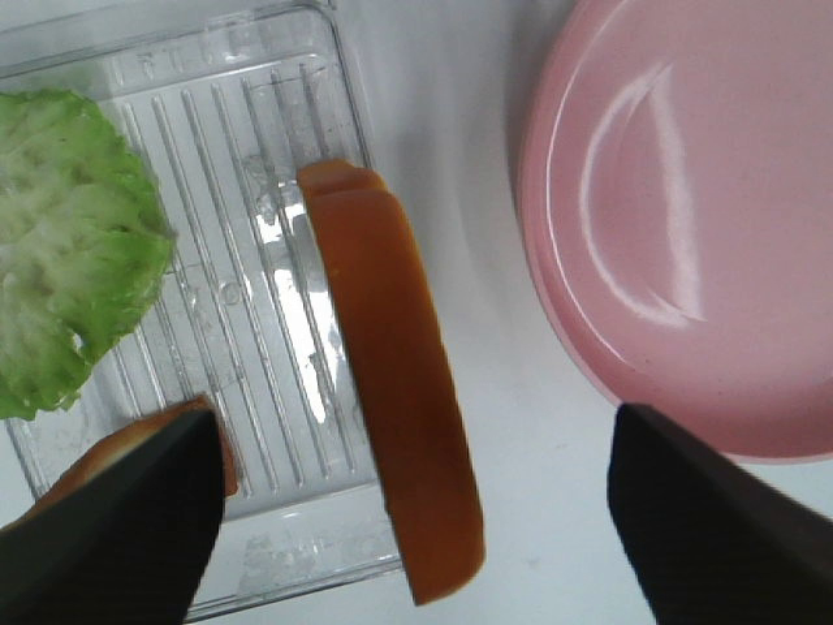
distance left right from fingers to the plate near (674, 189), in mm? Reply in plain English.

Looks like 104 millimetres right.

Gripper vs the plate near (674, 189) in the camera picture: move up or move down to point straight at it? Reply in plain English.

Nudge it up.

